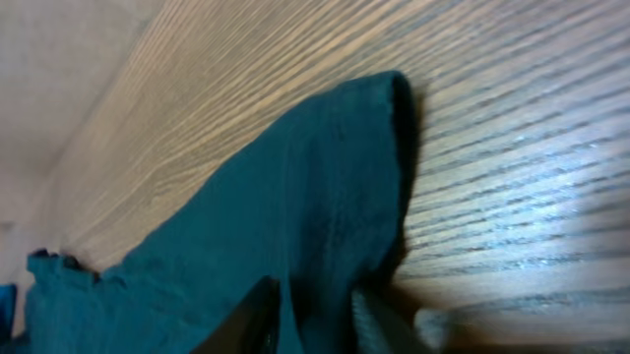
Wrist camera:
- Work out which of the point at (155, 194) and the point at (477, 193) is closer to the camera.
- the point at (477, 193)
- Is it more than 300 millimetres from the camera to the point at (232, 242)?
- no
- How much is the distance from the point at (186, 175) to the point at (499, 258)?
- 174 millimetres
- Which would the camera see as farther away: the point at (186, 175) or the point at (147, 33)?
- the point at (147, 33)
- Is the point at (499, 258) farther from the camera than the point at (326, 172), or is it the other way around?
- the point at (326, 172)
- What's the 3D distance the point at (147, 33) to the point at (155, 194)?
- 160 millimetres
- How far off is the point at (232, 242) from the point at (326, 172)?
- 68 millimetres
